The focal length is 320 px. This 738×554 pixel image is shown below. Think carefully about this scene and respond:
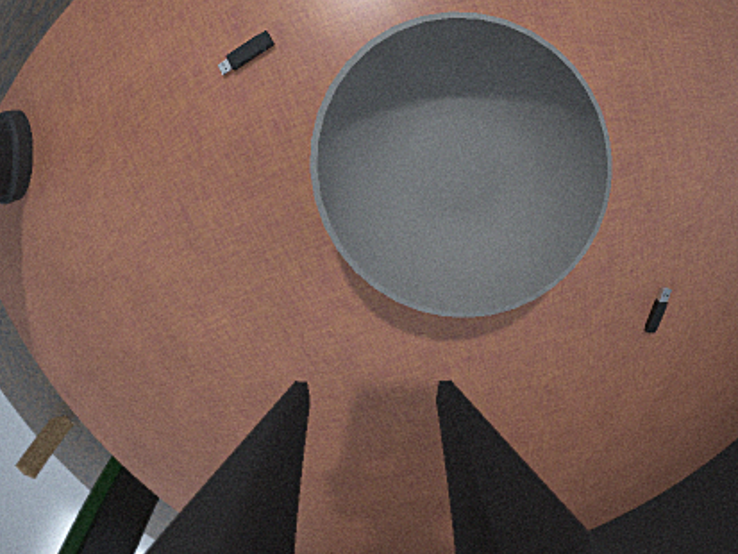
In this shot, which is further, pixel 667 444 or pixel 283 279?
pixel 667 444

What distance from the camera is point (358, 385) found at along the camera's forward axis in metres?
0.231

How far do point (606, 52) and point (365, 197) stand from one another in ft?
0.605

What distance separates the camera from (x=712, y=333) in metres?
0.204

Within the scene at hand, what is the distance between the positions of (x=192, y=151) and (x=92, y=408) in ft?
1.183

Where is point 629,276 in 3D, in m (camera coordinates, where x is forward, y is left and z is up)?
(0.187, -0.196, 0.004)

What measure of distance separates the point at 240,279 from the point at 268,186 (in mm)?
64

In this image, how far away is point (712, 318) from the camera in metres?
0.198

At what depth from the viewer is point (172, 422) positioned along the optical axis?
0.267 m

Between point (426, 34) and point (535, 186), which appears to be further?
point (535, 186)

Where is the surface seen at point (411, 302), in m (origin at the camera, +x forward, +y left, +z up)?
(0.149, -0.020, -0.012)

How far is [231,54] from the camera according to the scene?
0.458 ft

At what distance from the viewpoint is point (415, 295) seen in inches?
6.07

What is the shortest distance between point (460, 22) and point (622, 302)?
0.224 m

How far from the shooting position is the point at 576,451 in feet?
0.882

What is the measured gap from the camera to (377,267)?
15.5 cm

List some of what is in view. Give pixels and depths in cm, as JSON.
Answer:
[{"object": "plug", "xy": [247, 52], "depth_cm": 14.0}, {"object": "bowl", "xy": [460, 165], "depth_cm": 16.4}]

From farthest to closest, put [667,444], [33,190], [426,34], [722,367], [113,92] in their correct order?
[667,444]
[722,367]
[33,190]
[113,92]
[426,34]
